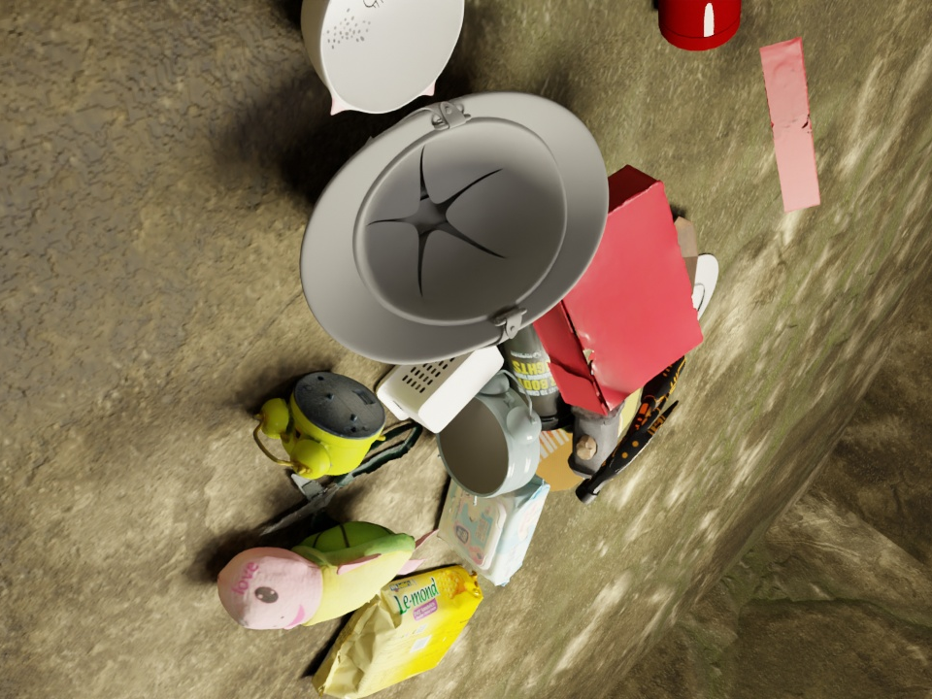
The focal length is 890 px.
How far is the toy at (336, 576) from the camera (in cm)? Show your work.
Edge pixels: (217, 593), (430, 534)
Actual size: about 22.1 cm
Apparent size = sqrt((430 - 217)^2 + (593 - 534)^2) = 221 px
Depth = focal length * actual size / apparent size = 890 * 22.1 / 221 = 89.0 cm
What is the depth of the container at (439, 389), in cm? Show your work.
Edge pixels: (418, 423), (496, 346)
Actual size: about 11.0 cm
Apparent size = sqrt((496 - 418)^2 + (423 - 346)^2) = 110 px
Depth = focal length * actual size / apparent size = 890 * 11.0 / 110 = 89.0 cm
